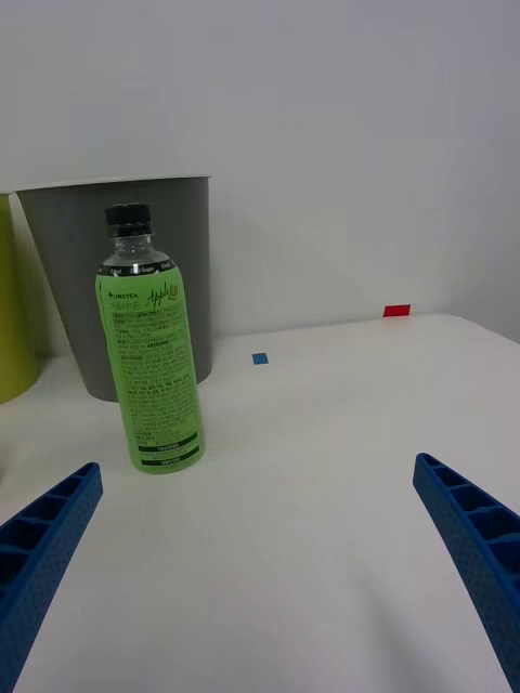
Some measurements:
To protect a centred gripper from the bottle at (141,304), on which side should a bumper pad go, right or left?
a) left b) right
a) left
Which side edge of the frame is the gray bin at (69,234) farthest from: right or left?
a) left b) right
b) right
